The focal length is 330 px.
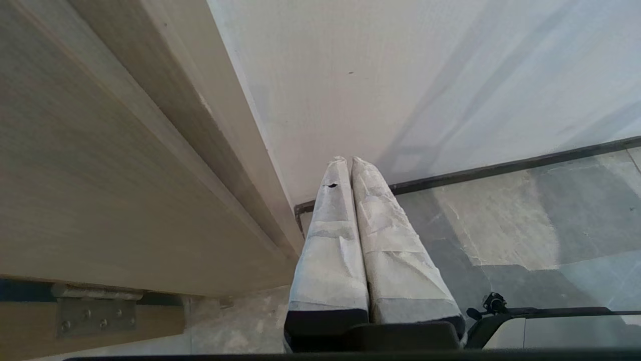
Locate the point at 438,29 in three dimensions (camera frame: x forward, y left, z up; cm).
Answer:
(31.8, -11.5, 15.2)

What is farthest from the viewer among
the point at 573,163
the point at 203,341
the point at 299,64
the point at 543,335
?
the point at 573,163

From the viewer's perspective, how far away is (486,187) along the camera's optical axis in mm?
776

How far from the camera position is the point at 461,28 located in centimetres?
32.3

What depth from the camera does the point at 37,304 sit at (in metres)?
0.32

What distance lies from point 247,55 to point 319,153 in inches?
9.37

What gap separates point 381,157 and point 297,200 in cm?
21.6

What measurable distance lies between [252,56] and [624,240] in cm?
87.6

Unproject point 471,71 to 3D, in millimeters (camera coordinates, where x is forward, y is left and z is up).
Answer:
(394, -182, 137)

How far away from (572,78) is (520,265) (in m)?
0.42

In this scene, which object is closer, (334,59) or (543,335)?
(334,59)

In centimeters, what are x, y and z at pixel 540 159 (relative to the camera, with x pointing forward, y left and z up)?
(77.2, -51.9, 6.3)

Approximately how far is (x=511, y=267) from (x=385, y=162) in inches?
14.82

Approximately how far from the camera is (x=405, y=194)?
77.4cm

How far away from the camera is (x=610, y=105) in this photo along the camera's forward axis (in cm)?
56.4

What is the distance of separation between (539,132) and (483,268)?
30.0 cm

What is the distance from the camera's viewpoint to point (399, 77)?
375 millimetres

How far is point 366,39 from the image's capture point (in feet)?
1.02

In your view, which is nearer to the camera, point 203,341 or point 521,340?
point 521,340

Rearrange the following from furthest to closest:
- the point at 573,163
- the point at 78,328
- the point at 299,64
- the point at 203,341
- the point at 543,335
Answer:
the point at 573,163 → the point at 203,341 → the point at 543,335 → the point at 78,328 → the point at 299,64

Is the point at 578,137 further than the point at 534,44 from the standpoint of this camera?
Yes

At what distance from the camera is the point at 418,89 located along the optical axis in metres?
0.41

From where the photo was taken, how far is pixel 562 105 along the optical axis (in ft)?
1.73
